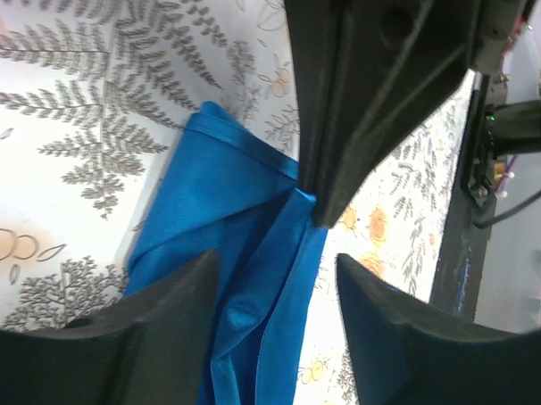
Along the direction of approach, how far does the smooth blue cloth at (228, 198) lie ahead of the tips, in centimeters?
Only counting the approach direction, the smooth blue cloth at (228, 198) is forward of the fingertip plane by 2.2 cm.
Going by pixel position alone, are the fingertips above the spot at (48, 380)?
Yes.
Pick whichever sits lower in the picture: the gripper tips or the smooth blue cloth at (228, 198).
In the picture, the gripper tips appear lower than the smooth blue cloth at (228, 198).
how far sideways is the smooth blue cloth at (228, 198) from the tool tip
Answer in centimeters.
The TCP must translate sideways to align with the smooth blue cloth at (228, 198), by 2.0 cm to the left.
